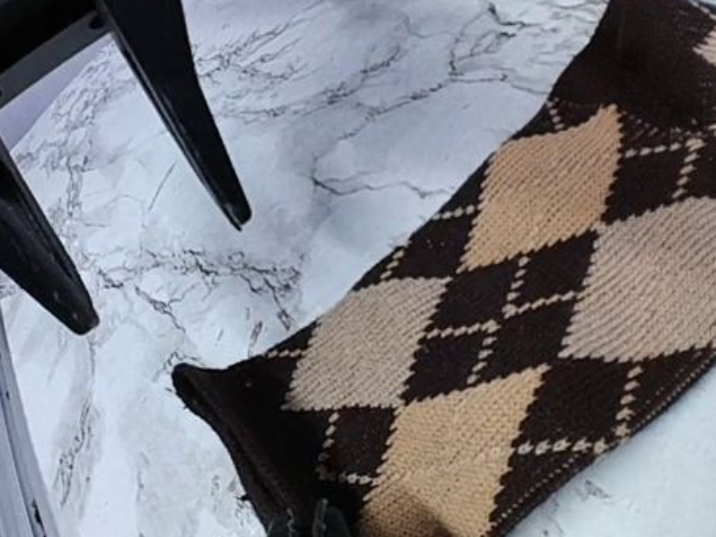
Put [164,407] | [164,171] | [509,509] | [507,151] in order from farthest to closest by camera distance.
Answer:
[164,171] → [164,407] → [507,151] → [509,509]

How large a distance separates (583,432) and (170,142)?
9.75 inches

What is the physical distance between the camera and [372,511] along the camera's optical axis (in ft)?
0.340

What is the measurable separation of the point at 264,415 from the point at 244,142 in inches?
5.34

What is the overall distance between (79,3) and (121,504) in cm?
14.7

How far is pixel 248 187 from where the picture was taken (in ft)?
0.666

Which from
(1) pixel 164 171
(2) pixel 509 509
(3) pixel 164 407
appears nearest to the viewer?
(2) pixel 509 509

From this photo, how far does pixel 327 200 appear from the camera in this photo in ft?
0.575

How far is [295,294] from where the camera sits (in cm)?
15.9

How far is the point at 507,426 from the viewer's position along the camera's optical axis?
99 millimetres

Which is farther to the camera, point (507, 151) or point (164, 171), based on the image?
point (164, 171)

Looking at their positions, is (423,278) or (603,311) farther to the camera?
(423,278)

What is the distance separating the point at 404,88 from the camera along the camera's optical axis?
18.8 cm

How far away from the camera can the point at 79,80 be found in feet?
1.664

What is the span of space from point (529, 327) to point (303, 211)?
3.66 inches

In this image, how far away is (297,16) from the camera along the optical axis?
0.277 m

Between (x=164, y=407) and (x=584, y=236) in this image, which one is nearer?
(x=584, y=236)

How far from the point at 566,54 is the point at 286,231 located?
10.9 cm

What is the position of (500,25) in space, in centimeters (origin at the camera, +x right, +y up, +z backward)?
(5.4, 8.7, -18.0)

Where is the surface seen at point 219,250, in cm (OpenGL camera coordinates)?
(-5.0, 0.6, -19.1)

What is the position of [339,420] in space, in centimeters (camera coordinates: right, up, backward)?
(-0.4, -3.5, -12.1)

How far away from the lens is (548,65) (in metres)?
0.157

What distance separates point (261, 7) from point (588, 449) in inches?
12.63
